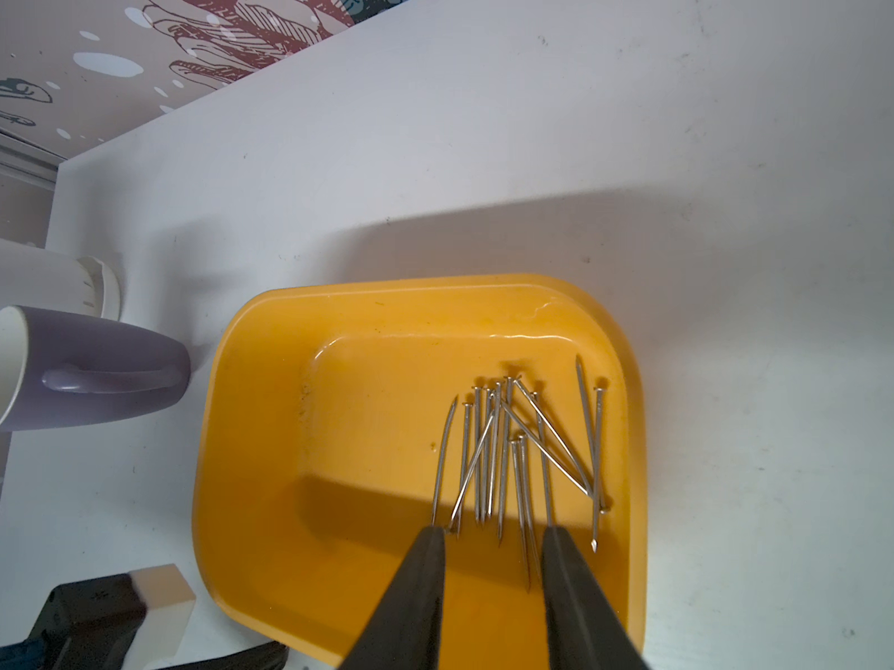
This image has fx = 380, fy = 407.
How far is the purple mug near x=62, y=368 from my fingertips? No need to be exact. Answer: 32 centimetres.
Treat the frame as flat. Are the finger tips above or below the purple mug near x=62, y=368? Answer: Below.
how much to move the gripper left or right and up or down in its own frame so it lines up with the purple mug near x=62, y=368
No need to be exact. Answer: 29 centimetres left, 4 centimetres down.
